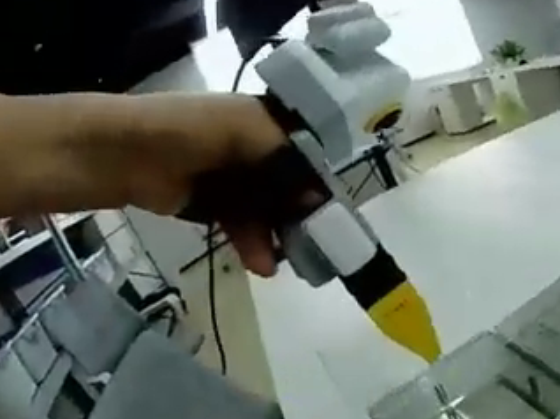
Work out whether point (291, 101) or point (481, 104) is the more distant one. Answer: point (481, 104)
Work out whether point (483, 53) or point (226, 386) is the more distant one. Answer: point (483, 53)
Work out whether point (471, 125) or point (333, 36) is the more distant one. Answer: point (471, 125)
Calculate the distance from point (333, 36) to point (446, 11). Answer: 5.35 metres
